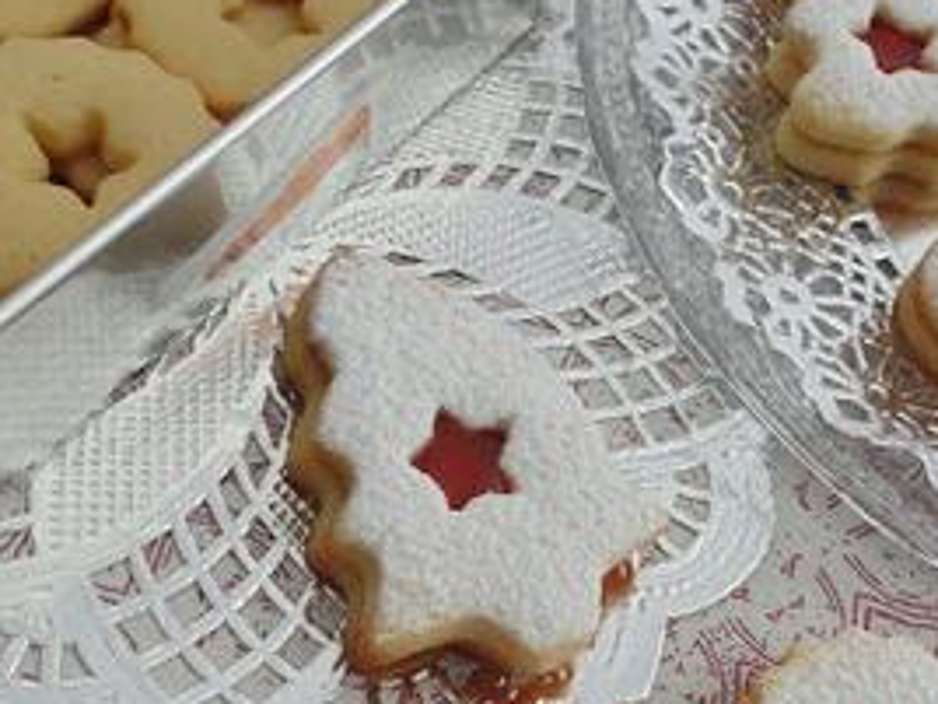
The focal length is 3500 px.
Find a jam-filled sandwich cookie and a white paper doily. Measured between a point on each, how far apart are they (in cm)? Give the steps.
Jam-filled sandwich cookie: at (453, 481), depth ≈ 53.6 cm
White paper doily: at (218, 516), depth ≈ 53.7 cm
Offset in the image plane ≈ 3.6 cm
Depth offset = 53.7 − 53.6 = 0.1 cm
Distance = √(offset in the image plane² + depth offset²) = √(3.6² + 0.1²) = 3.6 cm
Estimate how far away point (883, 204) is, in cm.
59.9
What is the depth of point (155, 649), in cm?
52.3
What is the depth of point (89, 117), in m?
0.557
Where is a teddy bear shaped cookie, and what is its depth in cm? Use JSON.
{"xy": [883, 64], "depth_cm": 59.6}
